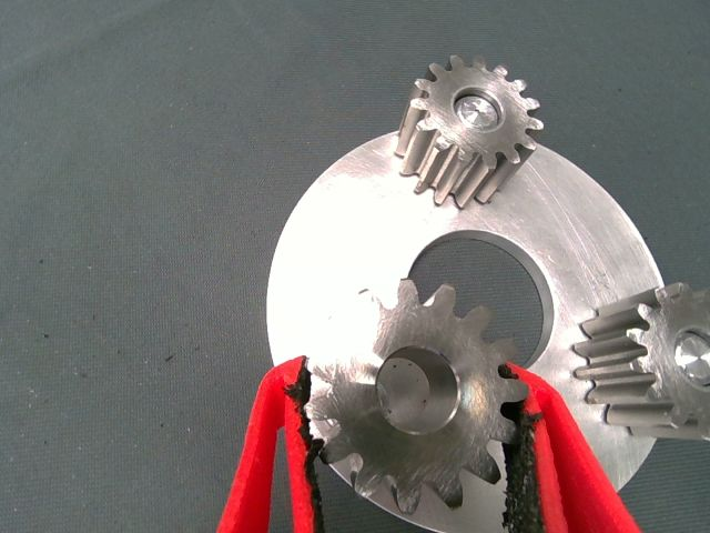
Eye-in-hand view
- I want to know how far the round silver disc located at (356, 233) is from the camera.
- 143 mm
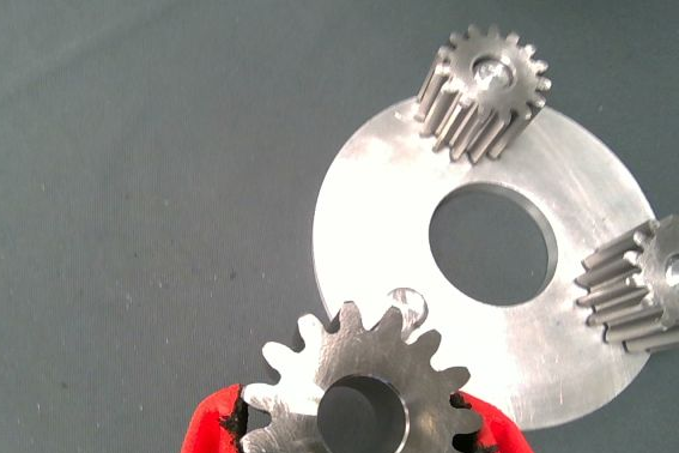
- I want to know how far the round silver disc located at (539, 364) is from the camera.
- 161 mm
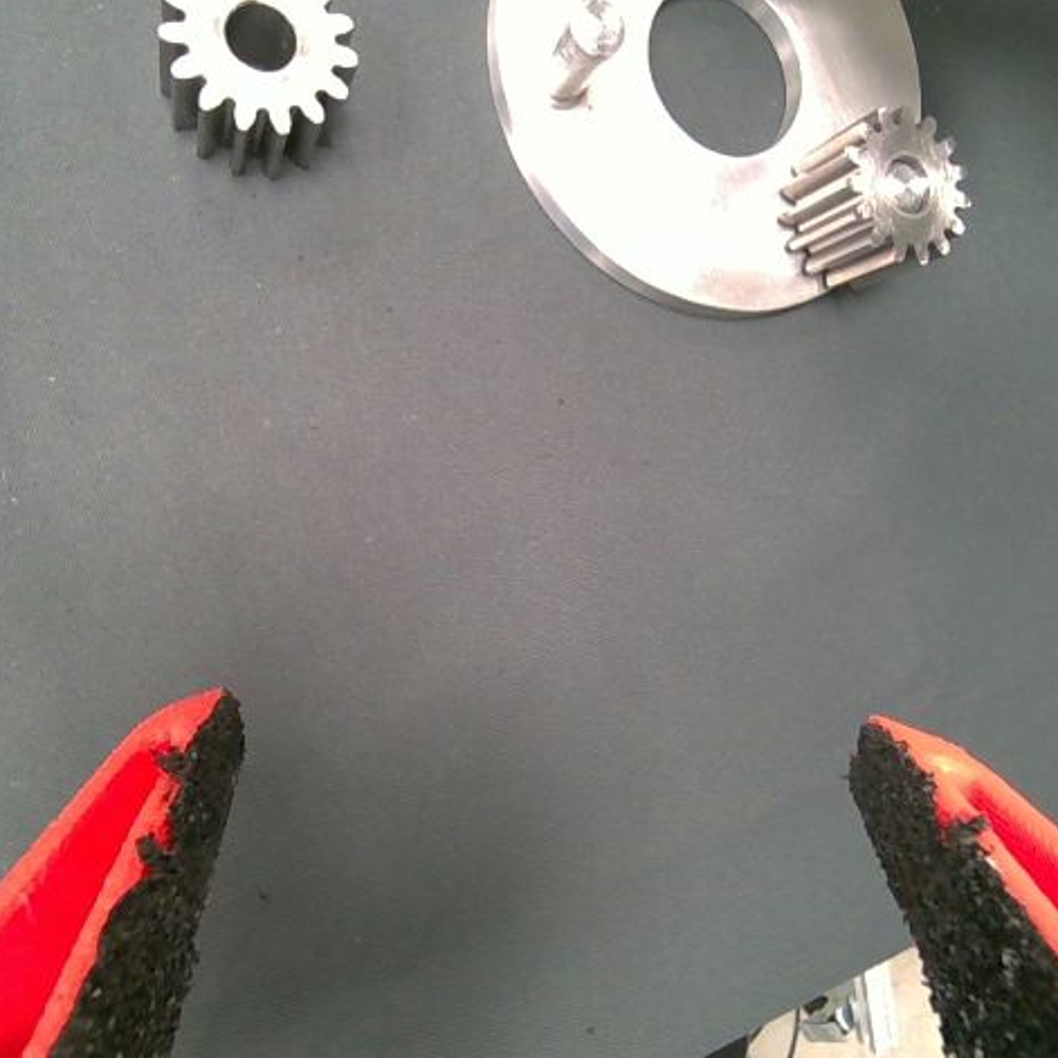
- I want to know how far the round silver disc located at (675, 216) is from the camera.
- 236 mm
